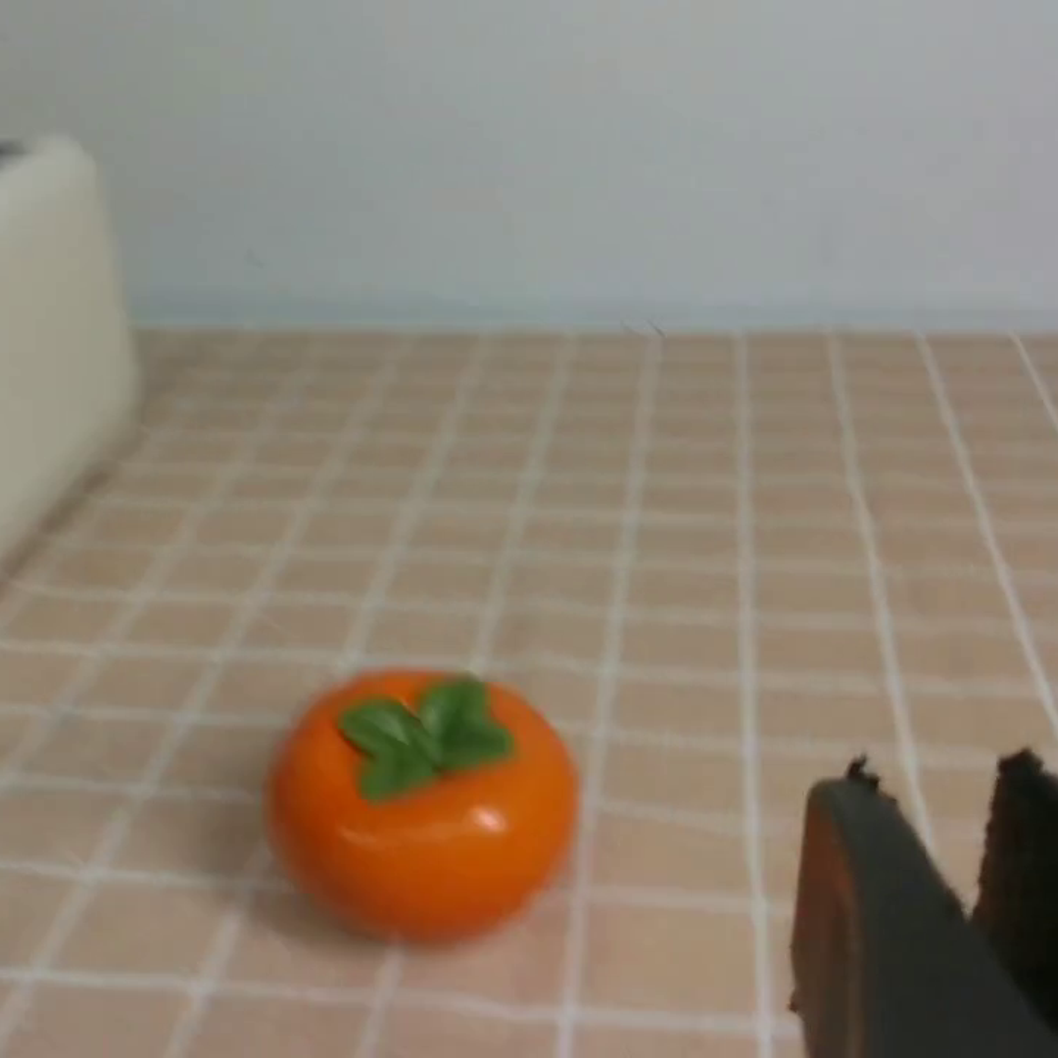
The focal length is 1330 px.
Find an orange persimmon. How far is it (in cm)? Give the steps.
Position in the image: (423, 801)
Edges: (263, 807), (578, 807)
Span in the image = 578 - 263 = 315 px
Real span ~ 8.3 cm
Depth = focal length * real span / span in the image = 1330 * 8.3 / 315 = 35.0 cm
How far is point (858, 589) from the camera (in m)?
0.506
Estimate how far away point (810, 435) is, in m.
0.627
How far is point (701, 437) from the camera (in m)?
0.633
